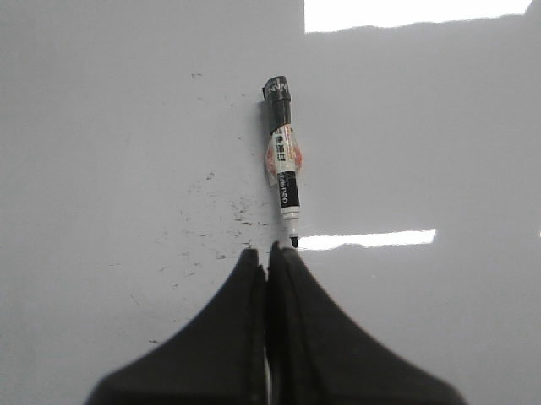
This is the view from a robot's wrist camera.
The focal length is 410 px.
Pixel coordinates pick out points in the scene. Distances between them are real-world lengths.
Q: Please compute the straight-line distance between the spot at pixel [527, 48] and the spot at pixel [410, 31].
A: The distance is about 0.10 m.
Q: How far off is the spot at pixel [410, 31] from whoever took this picture?
A: 0.37 m or so.
Q: What distance is the marker at [282, 164] from the camera at?
A: The marker at [282, 164] sits about 0.32 m away.
Q: Give the depth of the spot at pixel [243, 164] relative to the camera.
A: Roughly 0.35 m from the viewpoint.
Q: Say the depth of the spot at pixel [230, 303].
A: That's 0.08 m.
Q: Say the depth of the spot at pixel [156, 243].
A: It's roughly 0.33 m from the lens.
Q: So how far away from us is the spot at pixel [57, 89] in this picture?
A: It's 0.36 m away.
